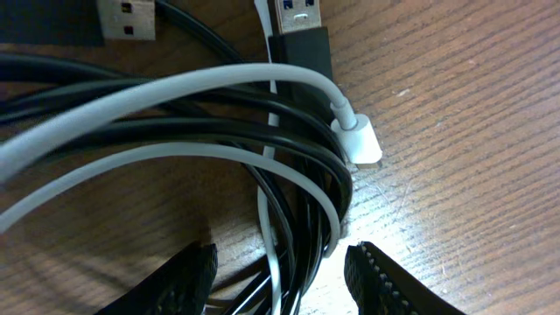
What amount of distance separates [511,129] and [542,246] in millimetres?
58

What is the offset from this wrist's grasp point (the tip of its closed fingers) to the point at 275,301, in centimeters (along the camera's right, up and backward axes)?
(-0.2, -1.7, -0.5)

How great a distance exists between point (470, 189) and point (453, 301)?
5.3cm

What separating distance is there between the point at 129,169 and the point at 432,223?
109 millimetres

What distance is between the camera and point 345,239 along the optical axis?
105 mm

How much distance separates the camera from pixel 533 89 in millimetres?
96

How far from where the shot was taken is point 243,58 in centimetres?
8.2

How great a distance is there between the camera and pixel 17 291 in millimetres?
96

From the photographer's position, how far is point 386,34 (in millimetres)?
84

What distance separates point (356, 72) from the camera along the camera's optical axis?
0.284ft

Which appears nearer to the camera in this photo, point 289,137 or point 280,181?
point 289,137

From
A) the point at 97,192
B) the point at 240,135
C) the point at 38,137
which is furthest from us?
the point at 97,192

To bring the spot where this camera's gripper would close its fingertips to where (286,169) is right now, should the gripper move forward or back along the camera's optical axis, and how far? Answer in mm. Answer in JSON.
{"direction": "back", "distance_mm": 21}

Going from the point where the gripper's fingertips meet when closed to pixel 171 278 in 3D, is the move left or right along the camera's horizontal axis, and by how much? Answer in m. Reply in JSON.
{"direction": "left", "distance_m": 0.026}

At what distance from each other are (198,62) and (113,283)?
82mm

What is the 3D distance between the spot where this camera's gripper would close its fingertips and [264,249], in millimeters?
9

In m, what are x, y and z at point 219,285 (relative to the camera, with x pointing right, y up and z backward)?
(-0.023, -0.047, -0.105)

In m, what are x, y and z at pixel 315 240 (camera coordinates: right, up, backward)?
(0.011, -0.027, -0.093)

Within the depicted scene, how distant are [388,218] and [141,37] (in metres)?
0.099

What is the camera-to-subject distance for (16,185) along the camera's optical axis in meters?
0.084

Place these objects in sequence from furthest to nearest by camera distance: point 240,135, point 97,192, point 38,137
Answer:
point 97,192
point 240,135
point 38,137

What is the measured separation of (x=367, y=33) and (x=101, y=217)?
0.331 ft

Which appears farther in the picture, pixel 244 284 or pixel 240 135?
pixel 244 284

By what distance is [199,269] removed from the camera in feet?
0.281

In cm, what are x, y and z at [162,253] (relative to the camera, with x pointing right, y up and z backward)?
(-4.2, -3.3, -9.8)

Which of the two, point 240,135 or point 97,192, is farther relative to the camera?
point 97,192

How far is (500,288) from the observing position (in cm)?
12.3
